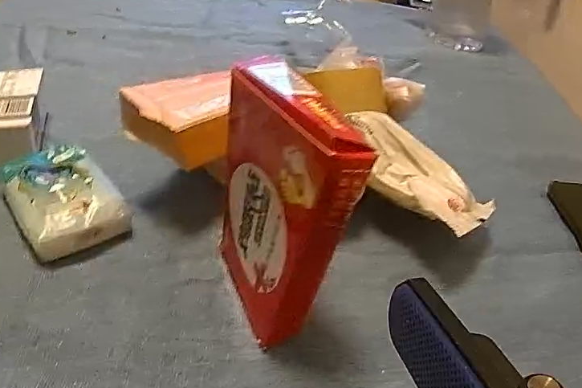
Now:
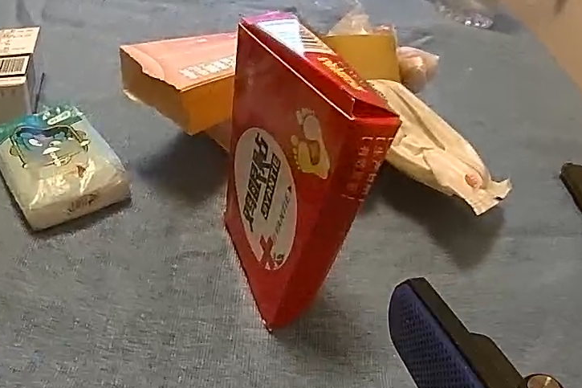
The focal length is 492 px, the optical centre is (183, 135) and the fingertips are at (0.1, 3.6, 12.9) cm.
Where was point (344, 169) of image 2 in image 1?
[327, 200]
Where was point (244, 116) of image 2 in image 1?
[238, 152]
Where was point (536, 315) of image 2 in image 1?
[523, 330]
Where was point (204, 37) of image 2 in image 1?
[198, 77]
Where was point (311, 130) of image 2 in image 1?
[298, 165]
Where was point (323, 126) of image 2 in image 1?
[308, 161]
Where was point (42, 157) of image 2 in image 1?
[49, 193]
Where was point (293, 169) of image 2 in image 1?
[282, 200]
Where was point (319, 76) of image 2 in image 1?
[302, 117]
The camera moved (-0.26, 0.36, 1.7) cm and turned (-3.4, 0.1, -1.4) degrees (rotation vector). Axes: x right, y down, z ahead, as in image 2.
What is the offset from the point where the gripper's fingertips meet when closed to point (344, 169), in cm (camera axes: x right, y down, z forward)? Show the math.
In image 1: (327, 200)
Lens distortion: too large to triangulate
Depth by eye ~ 13.7 cm
Right of the camera ~ 4.7 cm
Down from the camera ~ 1.0 cm
From the fingertips = (right, down, depth) - fingertips = (4.7, 1.0, 13.7) - (0.1, 3.6, 12.9) = (4.6, -2.6, 0.8) cm
Would the fingertips close on that exact spot? no
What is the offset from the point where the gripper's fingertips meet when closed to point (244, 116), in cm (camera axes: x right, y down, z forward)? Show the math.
In image 1: (238, 152)
Lens distortion: small
Corrected for the turn = (238, 152) rotated by (3.4, -0.1, 1.4) degrees = (237, 124)
Parallax in y = 124 - 116 = 8 px, too small to triangulate
Depth by eye ~ 19.2 cm
Right of the camera = (x - centre x) * depth / focal length = (244 - 183) * 19.2 / 492 = 2.4 cm
Down from the camera = (y - centre y) * depth / focal length = (116 - 135) * 19.2 / 492 = -0.7 cm
From the fingertips = (right, down, depth) - fingertips = (2.4, -0.7, 19.2) - (0.1, 3.6, 12.9) = (2.3, -4.3, 6.3) cm
Would the fingertips close on that exact spot? no
